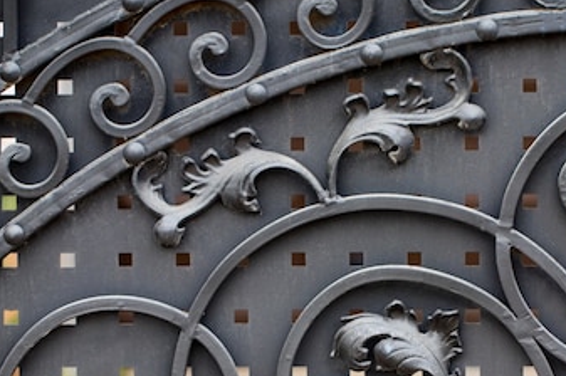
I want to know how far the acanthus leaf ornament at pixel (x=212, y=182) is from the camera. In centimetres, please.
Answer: 151
